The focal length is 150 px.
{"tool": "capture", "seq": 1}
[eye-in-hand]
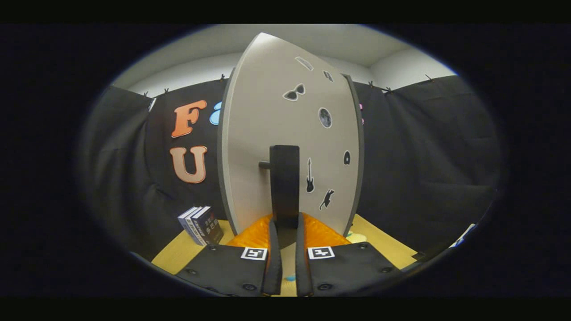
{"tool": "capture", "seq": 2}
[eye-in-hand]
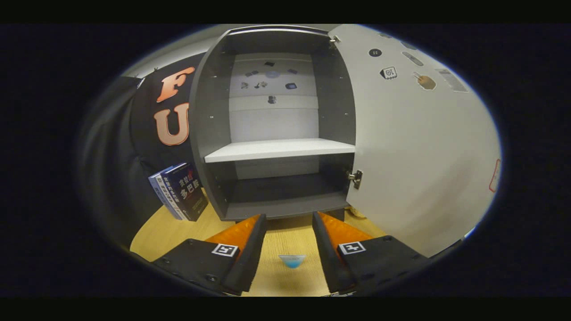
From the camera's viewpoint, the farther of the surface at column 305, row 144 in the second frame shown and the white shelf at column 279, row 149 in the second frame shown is the surface at column 305, row 144 in the second frame shown.
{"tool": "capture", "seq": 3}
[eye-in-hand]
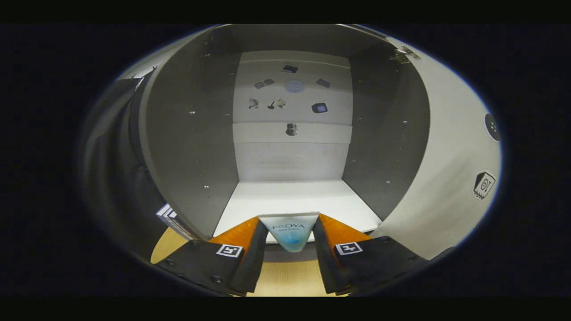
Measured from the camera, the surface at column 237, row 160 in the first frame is 12.4 centimeters away.
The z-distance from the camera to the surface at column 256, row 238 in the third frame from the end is 9.6 centimeters.
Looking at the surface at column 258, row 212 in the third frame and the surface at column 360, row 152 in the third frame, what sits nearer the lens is the surface at column 258, row 212 in the third frame.
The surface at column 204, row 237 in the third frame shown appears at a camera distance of 22.1 centimeters.
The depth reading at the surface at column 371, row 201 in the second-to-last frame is 31.6 centimeters.
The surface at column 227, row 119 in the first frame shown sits 11.6 centimeters from the camera.
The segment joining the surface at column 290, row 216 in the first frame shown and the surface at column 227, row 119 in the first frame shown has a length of 11.6 centimeters.
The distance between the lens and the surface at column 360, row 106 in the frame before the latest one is 30.3 centimeters.
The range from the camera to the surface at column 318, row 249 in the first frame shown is 7.4 centimeters.
